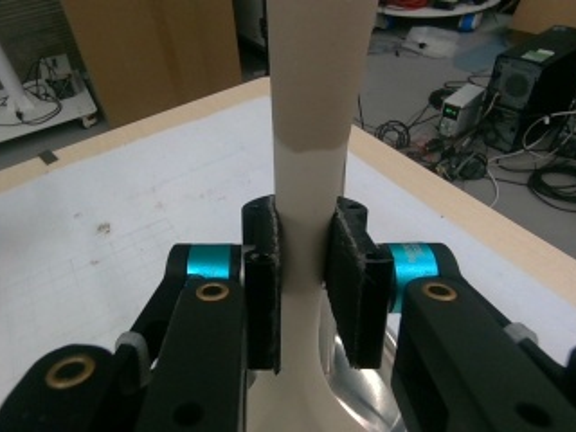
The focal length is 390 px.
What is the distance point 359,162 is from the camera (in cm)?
53.6

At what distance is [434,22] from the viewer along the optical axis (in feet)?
8.801

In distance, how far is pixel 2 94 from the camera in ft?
7.118

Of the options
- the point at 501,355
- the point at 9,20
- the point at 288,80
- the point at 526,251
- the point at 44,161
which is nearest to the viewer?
the point at 501,355

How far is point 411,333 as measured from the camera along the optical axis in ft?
0.220

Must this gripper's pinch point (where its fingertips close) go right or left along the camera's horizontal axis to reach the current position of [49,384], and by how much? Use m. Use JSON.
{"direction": "left", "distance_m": 0.032}

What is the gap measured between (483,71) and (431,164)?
3.157 ft

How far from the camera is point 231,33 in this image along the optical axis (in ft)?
6.442

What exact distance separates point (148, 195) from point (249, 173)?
138mm

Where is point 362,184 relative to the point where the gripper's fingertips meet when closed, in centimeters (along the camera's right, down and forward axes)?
(9.2, -4.6, 39.0)

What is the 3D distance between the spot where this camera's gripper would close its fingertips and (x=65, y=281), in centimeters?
39.0

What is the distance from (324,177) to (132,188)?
0.490 metres

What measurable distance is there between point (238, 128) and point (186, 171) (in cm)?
12.8

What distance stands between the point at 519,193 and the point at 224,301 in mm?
1643

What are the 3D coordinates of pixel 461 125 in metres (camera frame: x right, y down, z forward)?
(0.717, -0.378, 1.673)

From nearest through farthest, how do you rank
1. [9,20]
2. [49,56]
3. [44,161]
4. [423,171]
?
1. [423,171]
2. [44,161]
3. [9,20]
4. [49,56]

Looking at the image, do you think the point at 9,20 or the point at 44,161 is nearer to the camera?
the point at 44,161

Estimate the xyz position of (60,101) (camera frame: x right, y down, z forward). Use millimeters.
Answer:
(-1246, -626, 2045)

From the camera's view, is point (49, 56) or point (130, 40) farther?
point (49, 56)

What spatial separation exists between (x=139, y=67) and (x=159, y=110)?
0.240 metres

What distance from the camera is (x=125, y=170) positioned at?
21.95 inches

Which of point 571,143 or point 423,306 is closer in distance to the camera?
point 423,306

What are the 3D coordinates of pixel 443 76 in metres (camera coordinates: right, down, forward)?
(0.837, -0.756, 2.172)

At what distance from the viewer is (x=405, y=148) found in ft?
5.594

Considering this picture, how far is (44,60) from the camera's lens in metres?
2.169

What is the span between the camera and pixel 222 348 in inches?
2.13

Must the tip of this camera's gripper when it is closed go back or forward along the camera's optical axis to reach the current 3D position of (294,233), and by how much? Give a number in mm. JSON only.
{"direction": "back", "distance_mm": 17}
